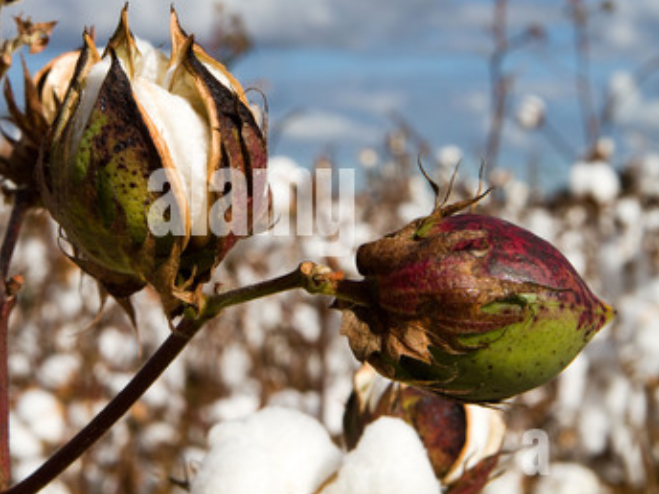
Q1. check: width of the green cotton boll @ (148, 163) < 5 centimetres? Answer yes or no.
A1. yes

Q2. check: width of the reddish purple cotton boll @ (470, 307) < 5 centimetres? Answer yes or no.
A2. yes

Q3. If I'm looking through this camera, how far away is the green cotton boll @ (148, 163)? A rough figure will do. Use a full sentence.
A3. From the lens, the green cotton boll @ (148, 163) is about 28 centimetres away.

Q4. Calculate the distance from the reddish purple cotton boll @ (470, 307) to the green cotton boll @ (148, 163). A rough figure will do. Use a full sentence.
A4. Taking depth into account, the reddish purple cotton boll @ (470, 307) and the green cotton boll @ (148, 163) are 6 centimetres apart.

